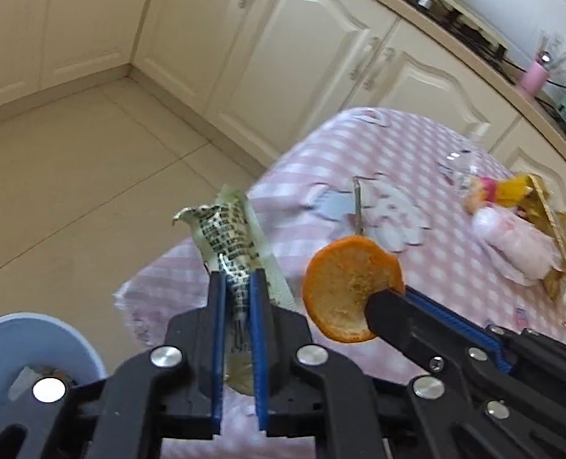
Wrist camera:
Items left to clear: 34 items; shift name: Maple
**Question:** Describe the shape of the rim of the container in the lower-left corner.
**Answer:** The visible part of the rim is curved and rounded.

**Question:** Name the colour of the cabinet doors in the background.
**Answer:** The cabinet doors are cream.

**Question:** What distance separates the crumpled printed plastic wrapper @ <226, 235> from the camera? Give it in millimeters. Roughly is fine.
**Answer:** approximately 140 millimeters

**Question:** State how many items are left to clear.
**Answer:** 34 items

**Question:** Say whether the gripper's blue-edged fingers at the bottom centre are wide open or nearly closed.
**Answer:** The fingers are nearly closed, with only a narrow gap between them.

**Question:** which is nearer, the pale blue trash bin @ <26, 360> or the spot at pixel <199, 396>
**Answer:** the spot at pixel <199, 396>

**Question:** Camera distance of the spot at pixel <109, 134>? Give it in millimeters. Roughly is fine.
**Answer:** approximately 1154 millimeters

